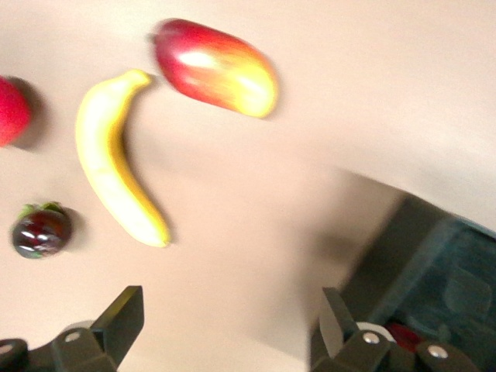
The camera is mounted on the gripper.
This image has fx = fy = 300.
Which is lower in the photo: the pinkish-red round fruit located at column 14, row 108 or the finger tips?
The finger tips
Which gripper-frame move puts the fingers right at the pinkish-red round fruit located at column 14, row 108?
9 in to the left; 5 in up; 6 in forward
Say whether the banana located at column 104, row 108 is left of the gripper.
Yes
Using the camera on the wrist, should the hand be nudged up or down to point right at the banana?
Up
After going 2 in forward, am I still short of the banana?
Yes
